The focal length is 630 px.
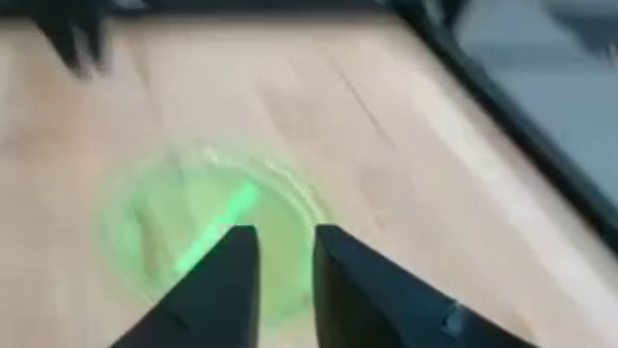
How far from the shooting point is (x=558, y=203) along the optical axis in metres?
0.521

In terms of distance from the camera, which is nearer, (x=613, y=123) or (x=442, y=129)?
(x=442, y=129)

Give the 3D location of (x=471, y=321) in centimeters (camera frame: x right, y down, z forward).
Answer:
(1.8, 1.6, 7.5)

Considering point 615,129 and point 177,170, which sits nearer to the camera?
point 177,170

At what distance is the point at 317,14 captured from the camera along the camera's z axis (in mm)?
636

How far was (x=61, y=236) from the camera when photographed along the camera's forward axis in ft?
1.199

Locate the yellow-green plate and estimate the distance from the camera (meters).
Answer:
[208, 220], 0.408 meters

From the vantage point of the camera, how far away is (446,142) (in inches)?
21.28

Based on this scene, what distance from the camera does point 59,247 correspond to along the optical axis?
1.179 feet

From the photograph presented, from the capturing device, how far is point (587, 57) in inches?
107.85

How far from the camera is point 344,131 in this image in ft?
1.694

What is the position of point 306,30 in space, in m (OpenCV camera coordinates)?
(-0.004, -0.140, 0.612)

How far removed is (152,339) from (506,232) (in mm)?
445

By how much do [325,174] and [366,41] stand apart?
206 millimetres

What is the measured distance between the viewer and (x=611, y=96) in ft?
8.483

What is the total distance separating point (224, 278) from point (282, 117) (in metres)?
0.428

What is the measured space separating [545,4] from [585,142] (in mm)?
960
